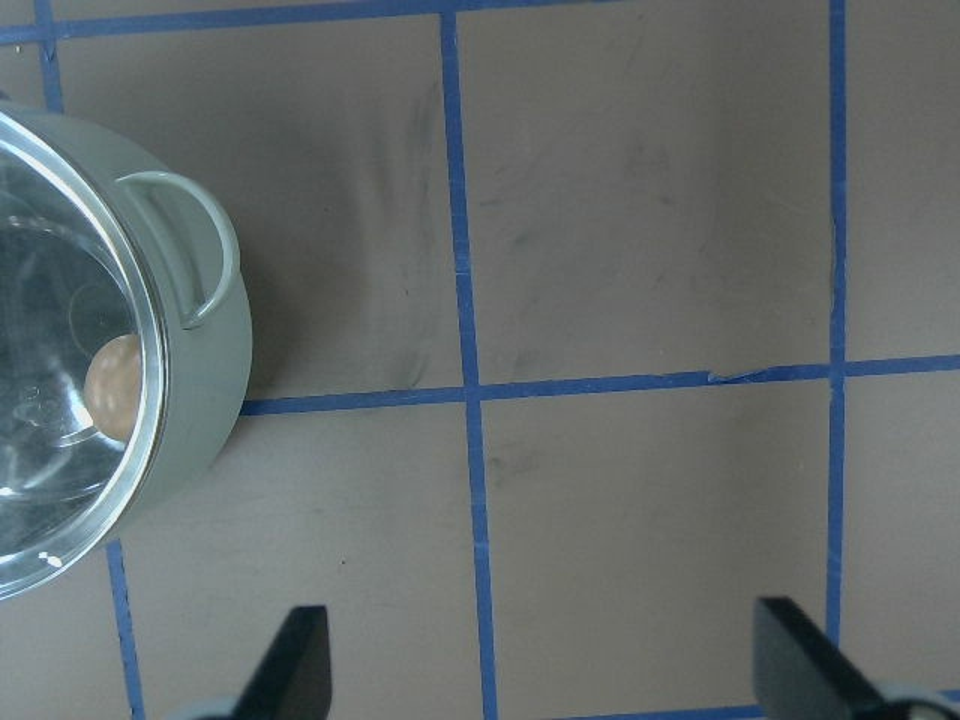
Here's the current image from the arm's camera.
Which ways, and how much each, should the gripper shift so its fingertips land on the egg? Answer in millimetres. Number only. Count right and down and forward as positive. -> [-209, -31, 213]
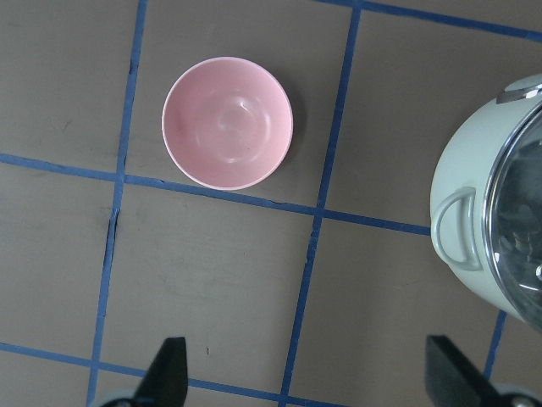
Which ways, and how much each, should the gripper shift so its fingertips land on the pot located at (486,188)? Answer in millimetres. Number only. Positive means right and down and forward. -> [163, -53, 168]
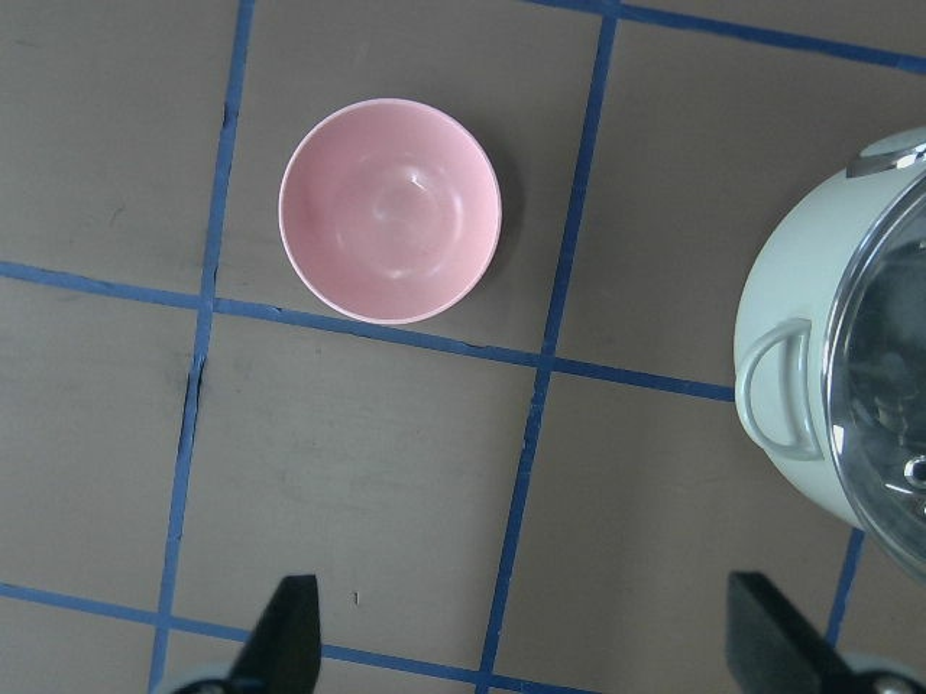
Which ways, and how much each, should the gripper shift so its fingertips land on the pot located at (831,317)? Answer in millimetres. Number only. Count right and down and forward as positive. -> [164, -55, 170]
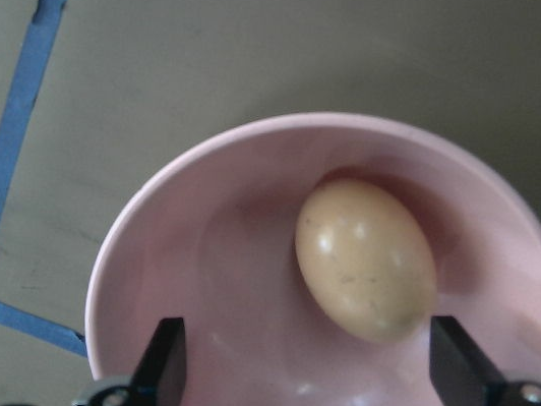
Which ways, and how much each, should the gripper shift so its fingertips land on the egg? Answer in millimetres. Number only. Positive means right and down and forward. -> [17, -33, -10]
